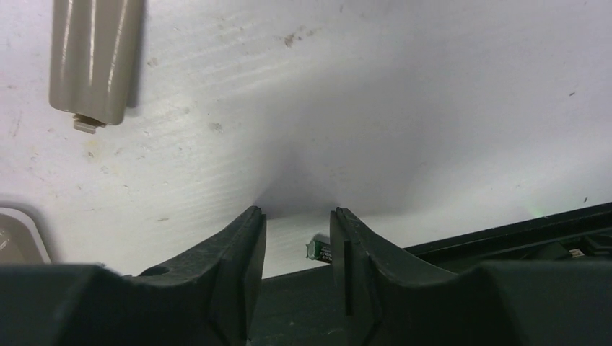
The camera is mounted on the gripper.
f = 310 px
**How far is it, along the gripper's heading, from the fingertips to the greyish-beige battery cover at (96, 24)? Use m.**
roughly 0.017 m

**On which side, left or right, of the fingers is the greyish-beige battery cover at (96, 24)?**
left

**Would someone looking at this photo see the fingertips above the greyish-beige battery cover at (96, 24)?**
no

